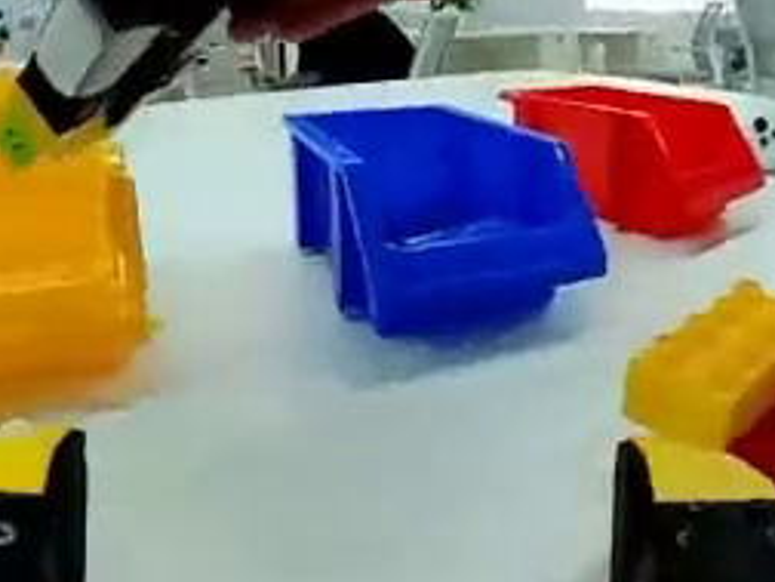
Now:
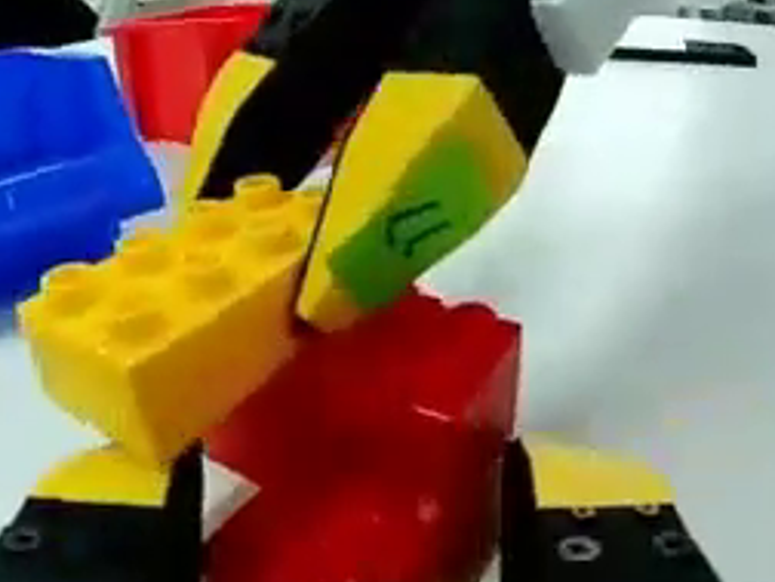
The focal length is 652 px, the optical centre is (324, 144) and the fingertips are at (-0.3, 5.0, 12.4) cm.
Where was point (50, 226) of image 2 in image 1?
[523, 279]
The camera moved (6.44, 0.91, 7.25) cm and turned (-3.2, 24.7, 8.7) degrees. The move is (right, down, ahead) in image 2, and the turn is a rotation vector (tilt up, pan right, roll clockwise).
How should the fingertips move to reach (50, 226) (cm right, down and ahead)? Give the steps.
Match in image 1: (523, 279)
Lens distortion: too large to triangulate
Depth by eye ≈ 20.8 cm
Right of the camera ≈ -9.4 cm
Down from the camera ≈ 2.8 cm
From the fingertips = (right, down, depth) - fingertips = (-9.4, 2.8, 20.8) - (-0.3, 5.0, 12.4) = (-9.1, -2.2, 8.4) cm
Between the fingers? no
